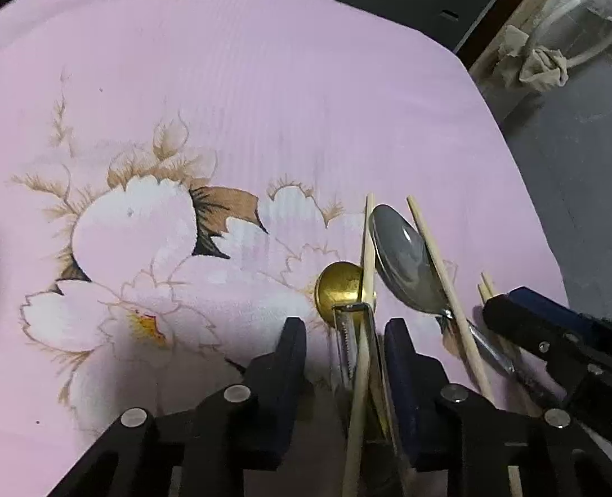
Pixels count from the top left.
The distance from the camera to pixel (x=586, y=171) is 52 cm.
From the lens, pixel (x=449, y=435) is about 7 cm away.
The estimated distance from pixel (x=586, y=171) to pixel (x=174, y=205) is 75 cm.
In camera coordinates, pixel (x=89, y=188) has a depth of 12 cm.
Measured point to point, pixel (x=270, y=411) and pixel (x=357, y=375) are 5 cm apart.
